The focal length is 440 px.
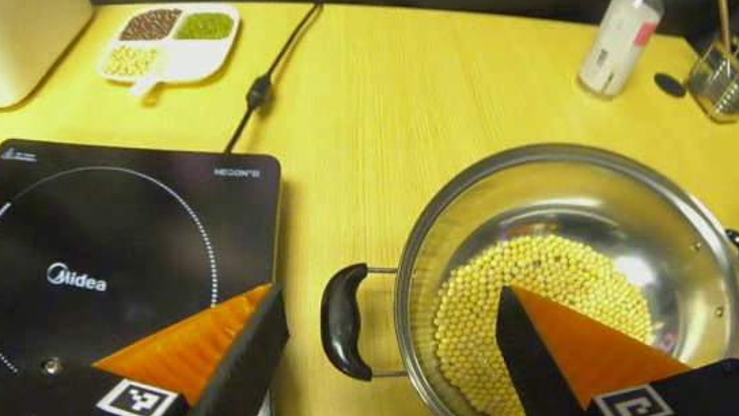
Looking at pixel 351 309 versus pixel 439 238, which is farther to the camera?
pixel 439 238

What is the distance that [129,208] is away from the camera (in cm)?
26.3

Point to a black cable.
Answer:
(262,83)

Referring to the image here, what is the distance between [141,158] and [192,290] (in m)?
0.12

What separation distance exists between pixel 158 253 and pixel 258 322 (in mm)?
152

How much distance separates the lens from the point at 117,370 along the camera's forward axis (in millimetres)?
92

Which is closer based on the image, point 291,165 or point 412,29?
point 291,165

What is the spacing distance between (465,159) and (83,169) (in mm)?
312

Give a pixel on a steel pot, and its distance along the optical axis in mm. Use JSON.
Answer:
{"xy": [613, 208], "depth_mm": 281}

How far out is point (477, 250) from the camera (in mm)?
290

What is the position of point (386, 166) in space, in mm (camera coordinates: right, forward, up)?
(14, 359, 39)

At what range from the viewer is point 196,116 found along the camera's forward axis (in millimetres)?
369

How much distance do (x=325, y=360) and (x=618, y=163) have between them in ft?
0.81

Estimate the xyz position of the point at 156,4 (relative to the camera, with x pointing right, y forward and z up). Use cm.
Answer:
(-29.9, 47.9, 29.3)

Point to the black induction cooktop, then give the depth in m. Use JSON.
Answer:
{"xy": [110, 256], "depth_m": 0.241}

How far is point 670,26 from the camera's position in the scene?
46.7 cm

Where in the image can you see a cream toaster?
(4,14)

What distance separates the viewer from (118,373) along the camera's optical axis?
0.300 feet

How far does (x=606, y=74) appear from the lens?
1.304 feet

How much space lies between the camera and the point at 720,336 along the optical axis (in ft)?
0.70

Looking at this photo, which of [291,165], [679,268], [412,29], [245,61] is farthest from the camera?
[412,29]
